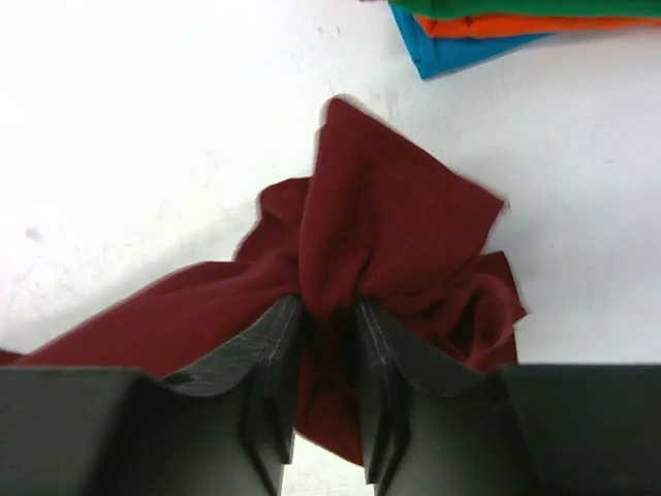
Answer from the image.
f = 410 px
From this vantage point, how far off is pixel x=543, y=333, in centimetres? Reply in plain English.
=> Pixel x=543, y=333 appears at a camera distance of 31.5 cm.
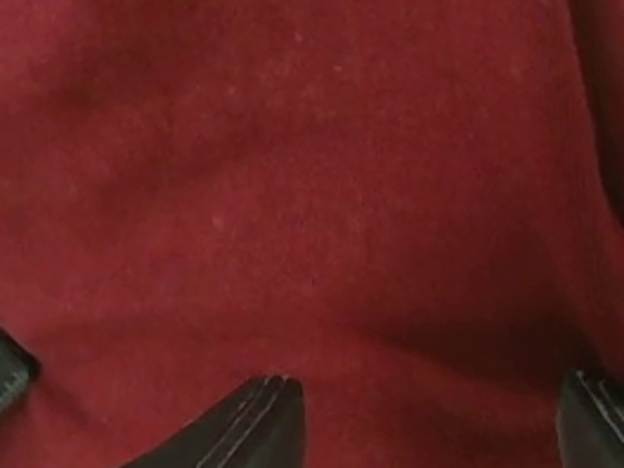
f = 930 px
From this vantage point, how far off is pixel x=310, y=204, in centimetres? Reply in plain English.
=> Pixel x=310, y=204 appears at a camera distance of 15.6 cm.
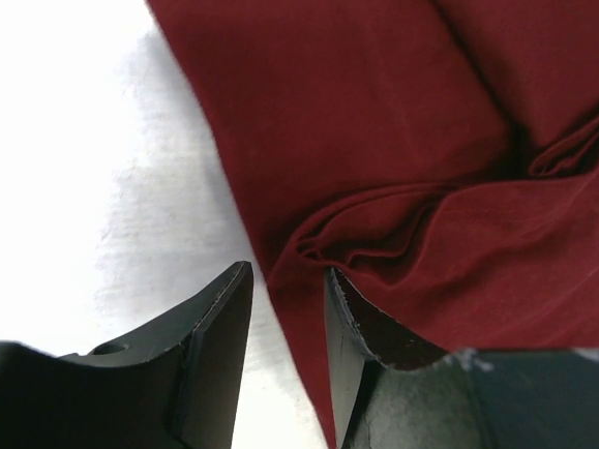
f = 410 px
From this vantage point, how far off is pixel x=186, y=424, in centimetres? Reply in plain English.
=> Pixel x=186, y=424 appears at a camera distance of 7.0 cm.
